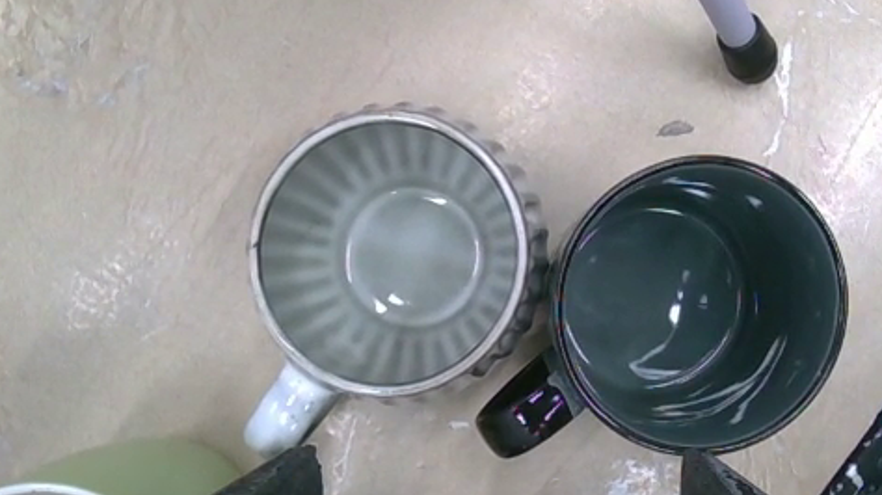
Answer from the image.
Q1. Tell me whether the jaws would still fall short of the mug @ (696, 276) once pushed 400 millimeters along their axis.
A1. No

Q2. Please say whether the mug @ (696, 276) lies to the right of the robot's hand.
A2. Yes

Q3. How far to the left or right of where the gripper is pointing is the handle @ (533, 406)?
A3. 5 millimeters right

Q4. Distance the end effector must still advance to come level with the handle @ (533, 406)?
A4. 69 millimeters

